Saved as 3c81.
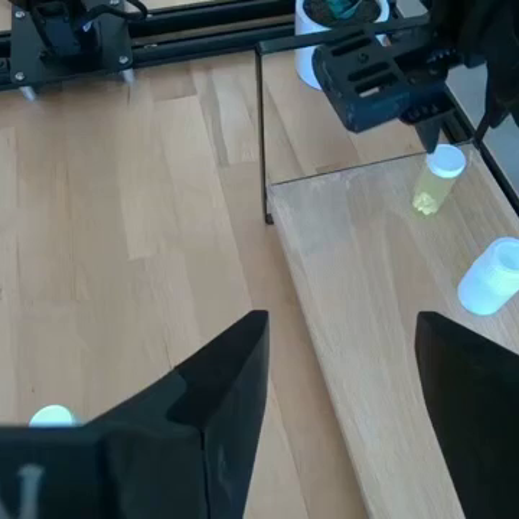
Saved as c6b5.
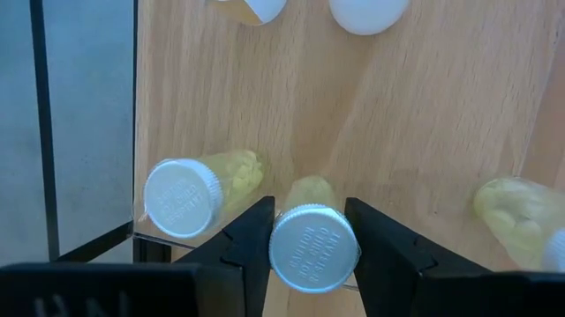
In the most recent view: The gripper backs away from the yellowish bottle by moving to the right.
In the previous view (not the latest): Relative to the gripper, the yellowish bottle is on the right.
